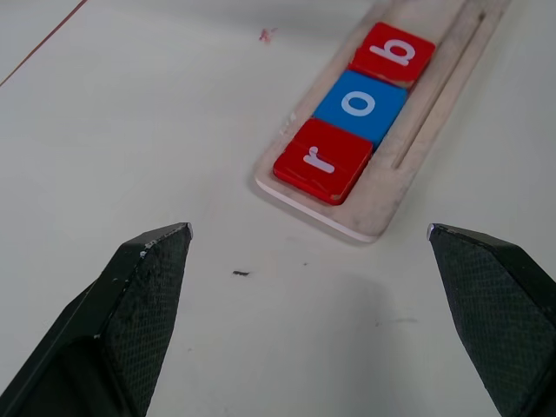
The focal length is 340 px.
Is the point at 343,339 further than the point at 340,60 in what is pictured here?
No

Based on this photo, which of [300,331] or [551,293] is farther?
[300,331]

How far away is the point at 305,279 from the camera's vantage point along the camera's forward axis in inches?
4.94

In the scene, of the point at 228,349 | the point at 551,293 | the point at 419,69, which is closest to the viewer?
the point at 551,293

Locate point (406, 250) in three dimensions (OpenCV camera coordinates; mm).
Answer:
(47, 15, 127)

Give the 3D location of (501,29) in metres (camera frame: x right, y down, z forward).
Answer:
(0.109, -0.088, 0.165)

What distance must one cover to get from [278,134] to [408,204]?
0.202ft

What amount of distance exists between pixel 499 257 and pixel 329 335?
0.207ft

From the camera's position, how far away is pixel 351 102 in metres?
0.14

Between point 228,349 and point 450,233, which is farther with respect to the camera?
point 228,349

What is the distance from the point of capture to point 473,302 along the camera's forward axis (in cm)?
7.8

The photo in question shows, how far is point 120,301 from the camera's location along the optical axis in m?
0.06

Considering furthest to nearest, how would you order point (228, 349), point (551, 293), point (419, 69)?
1. point (419, 69)
2. point (228, 349)
3. point (551, 293)

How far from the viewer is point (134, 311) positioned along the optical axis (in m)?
0.07

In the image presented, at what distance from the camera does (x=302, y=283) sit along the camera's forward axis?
125 mm

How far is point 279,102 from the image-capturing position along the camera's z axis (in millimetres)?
157

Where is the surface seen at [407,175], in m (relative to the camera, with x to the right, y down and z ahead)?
(0.052, -0.014, 0.136)

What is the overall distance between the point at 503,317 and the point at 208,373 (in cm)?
8.6

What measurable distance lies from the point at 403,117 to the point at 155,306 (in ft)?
0.40

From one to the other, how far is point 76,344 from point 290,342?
75 mm

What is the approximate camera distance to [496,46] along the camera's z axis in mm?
162

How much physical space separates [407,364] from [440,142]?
0.292 feet

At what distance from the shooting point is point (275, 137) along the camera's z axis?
0.491 feet
